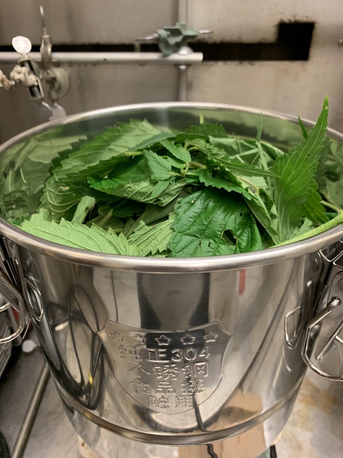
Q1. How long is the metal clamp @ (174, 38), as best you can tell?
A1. 12.0 cm

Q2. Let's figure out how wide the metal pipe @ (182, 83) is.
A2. 1.4 cm

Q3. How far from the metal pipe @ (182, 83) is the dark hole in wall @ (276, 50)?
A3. 16.5 cm

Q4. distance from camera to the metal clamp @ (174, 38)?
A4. 82.1 cm

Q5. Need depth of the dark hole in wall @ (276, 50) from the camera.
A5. 86.9 cm

